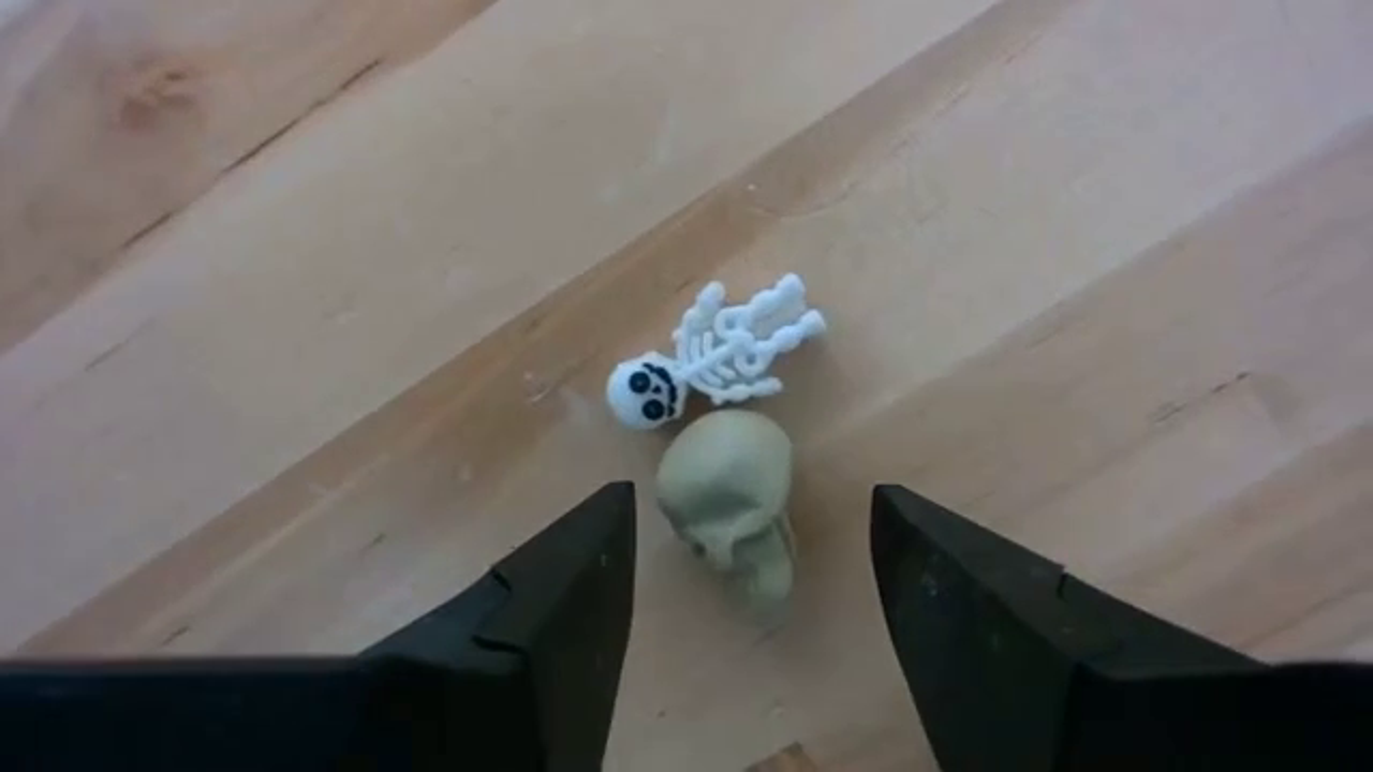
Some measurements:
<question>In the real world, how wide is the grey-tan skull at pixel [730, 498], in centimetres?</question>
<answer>1.8 centimetres</answer>
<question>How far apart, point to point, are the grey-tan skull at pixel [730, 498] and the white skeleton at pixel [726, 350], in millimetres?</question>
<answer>22 millimetres</answer>
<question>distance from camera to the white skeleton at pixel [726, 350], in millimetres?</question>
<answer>106 millimetres</answer>
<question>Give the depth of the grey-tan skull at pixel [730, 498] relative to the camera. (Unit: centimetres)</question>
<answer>10.1 centimetres</answer>
